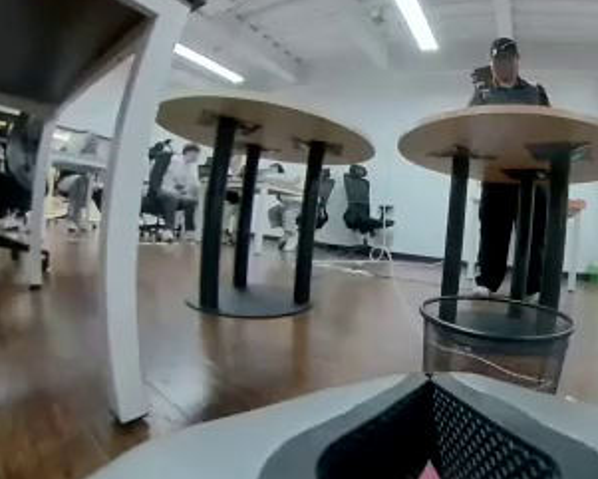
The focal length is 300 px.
The spot at (348, 116) — depth?
4.25 m.
What's the z-distance of the spot at (295, 80) from the camera?
4.85 m.
how far apart the bin at (495, 338) and the spot at (229, 10)
4.84 m.
Please compare the bin at (495, 338) and the spot at (229, 10) and say which is nearer to the camera.
The bin at (495, 338).
What depth does the camera see the spot at (219, 72) at?
4.38 m.
Which has the larger depth value, the spot at (368, 277) or the spot at (332, 173)?
The spot at (332, 173).
